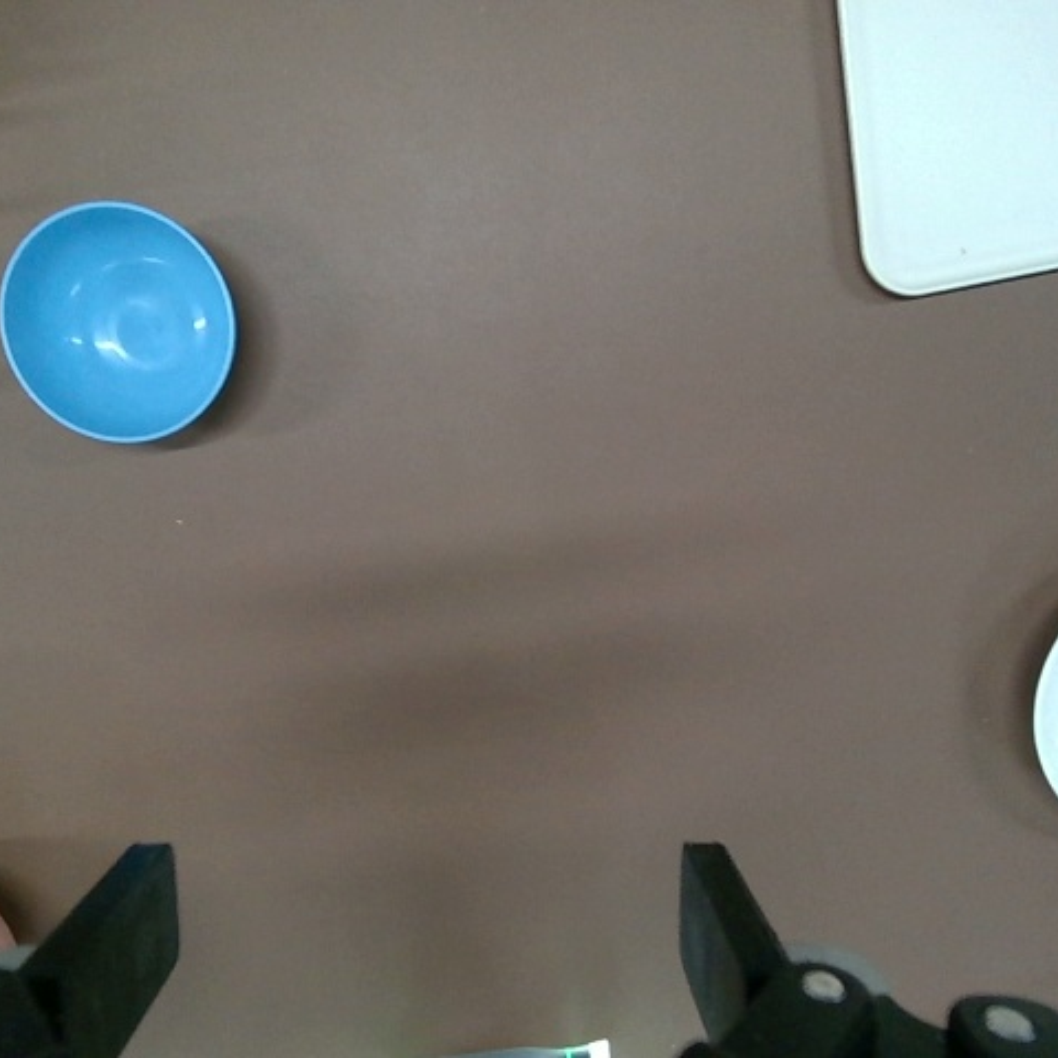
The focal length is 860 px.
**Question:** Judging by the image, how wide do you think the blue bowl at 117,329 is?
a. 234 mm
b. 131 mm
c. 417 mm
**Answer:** b. 131 mm

